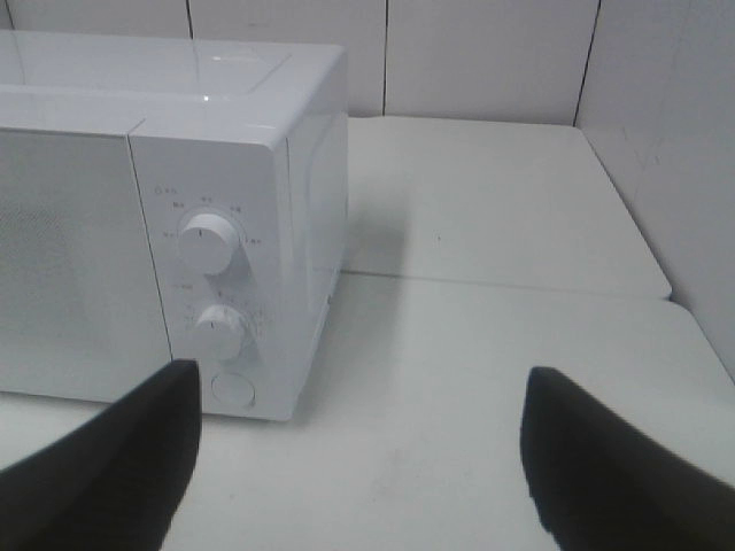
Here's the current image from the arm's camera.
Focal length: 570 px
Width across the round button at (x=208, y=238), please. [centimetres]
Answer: 3.6 cm
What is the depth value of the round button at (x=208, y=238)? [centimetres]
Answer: 36.8 cm
